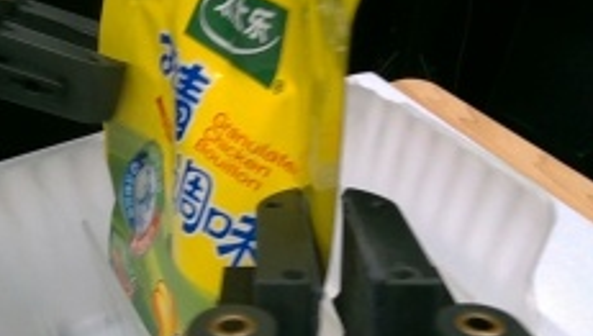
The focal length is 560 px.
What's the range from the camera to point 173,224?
About 5.8 inches.
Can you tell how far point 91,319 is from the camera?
About 10.0 inches.
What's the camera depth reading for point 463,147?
About 9.3 inches.
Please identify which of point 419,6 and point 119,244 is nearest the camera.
Point 119,244.
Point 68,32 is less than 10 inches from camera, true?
Yep.
